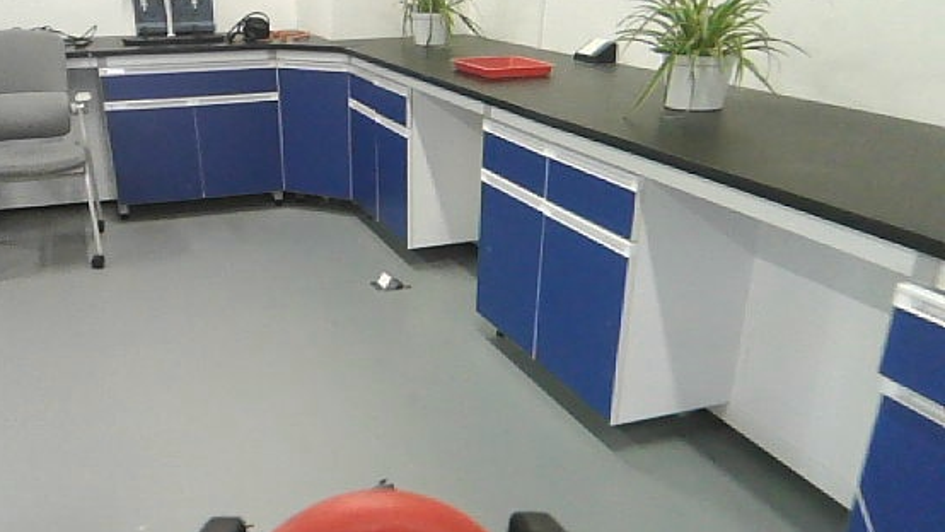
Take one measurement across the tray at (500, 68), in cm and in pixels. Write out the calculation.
Actual span ≈ 31.1 cm
Endpoints: (456, 68), (550, 68)
Span in pixels = 550 - 456 = 94 px
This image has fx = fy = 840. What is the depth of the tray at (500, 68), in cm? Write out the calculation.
Depth = focal length · actual span / span in pixels = 840 · 31.1 / 94 = 277.9 cm
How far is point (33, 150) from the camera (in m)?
3.390
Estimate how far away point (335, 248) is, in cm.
354.1
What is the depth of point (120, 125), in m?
3.781
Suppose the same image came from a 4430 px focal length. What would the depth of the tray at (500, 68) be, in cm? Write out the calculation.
Depth = focal length · actual span / span in pixels = 4430 · 31.1 / 94 = 1465.7 cm
